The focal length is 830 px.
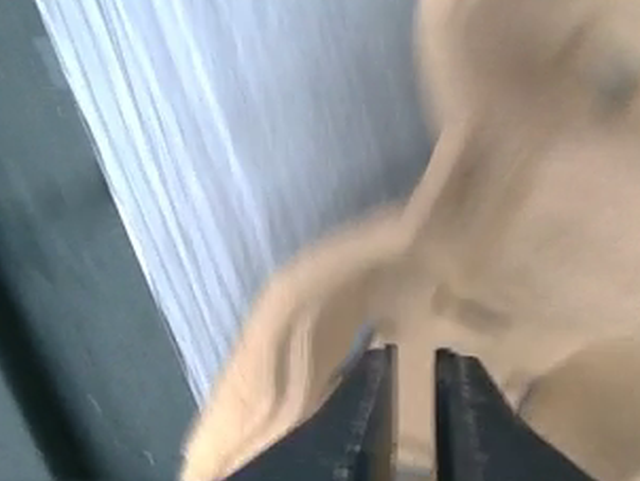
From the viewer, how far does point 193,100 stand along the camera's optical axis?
0.192 metres

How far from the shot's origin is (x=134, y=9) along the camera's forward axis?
18.8cm

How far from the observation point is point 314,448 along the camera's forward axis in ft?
0.317

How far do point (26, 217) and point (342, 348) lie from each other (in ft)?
0.298

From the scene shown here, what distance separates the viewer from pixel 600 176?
161mm

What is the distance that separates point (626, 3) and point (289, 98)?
77mm

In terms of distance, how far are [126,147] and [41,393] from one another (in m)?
0.070

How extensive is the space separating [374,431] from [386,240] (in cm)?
5.7

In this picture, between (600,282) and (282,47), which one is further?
(282,47)

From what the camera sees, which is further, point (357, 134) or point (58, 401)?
point (58, 401)

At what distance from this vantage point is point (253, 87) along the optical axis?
0.625 feet

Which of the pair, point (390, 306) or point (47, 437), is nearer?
point (390, 306)

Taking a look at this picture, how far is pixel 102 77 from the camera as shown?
192mm

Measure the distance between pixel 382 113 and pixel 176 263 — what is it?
0.060 meters

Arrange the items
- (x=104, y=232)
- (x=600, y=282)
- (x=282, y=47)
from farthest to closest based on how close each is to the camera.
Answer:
(x=104, y=232) > (x=282, y=47) > (x=600, y=282)

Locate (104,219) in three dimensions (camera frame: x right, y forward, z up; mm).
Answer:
(-51, 207, 5)

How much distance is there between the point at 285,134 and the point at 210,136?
0.017 meters

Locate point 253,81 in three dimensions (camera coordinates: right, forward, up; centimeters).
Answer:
(-1.4, 19.0, 3.5)

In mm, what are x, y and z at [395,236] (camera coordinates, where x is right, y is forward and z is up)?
(14, 156, 1)

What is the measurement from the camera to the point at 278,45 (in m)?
0.188

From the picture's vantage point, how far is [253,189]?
0.646 feet

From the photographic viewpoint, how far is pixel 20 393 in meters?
0.216

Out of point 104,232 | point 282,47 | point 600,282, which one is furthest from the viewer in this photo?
point 104,232
